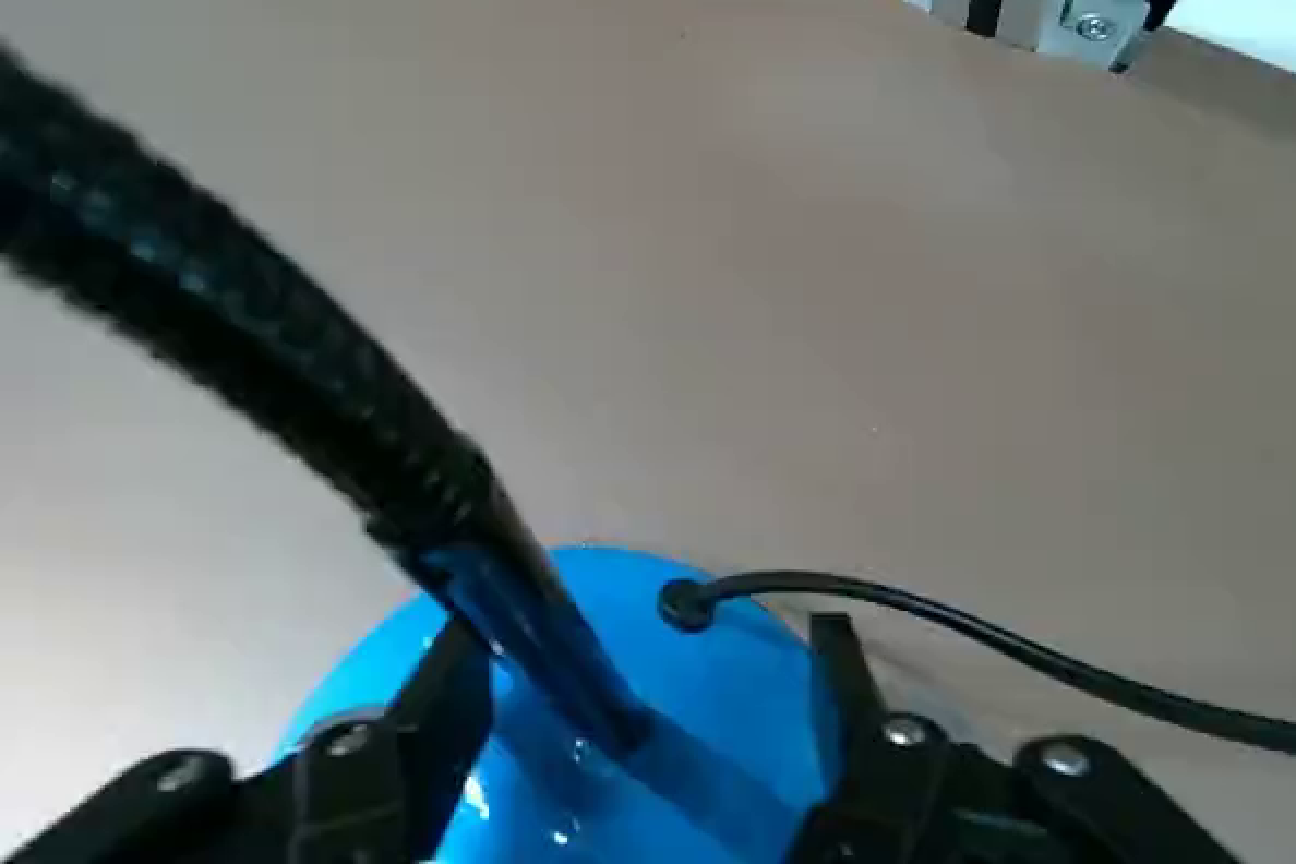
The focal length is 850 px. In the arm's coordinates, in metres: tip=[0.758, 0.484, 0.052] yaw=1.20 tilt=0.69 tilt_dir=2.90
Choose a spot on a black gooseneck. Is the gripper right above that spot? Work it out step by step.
Black gooseneck: pixel (243, 365)
Where the gripper would land: (675, 669)
Offset right in the image ≈ -0.003 m
Offset up in the image ≈ -0.013 m (as if seen from straight overhead; perspective puts the point's pixel above the landing spot)
Image right, in the arm's axes = (cos(yaw), sin(yaw)) = (cos(1.20), sin(1.20)) = (0.362, 0.932)
Image up, in the arm's axes = (-sin(yaw), cos(yaw)) = (-0.932, 0.362)
Move = offset right · image right + offset up · image up = -0.003 · (0.362, 0.932) + (-0.013) · (-0.932, 0.362) = (0.011, -0.008) m
Target = tip + move = (0.758, 0.484) + (0.011, -0.008) = (0.769, 0.476) m
Length of the move = √(0.011² + (-0.008)²) = 0.014 m
Lined up (within 0.02 m)? 0.014 < 0.02, so yes
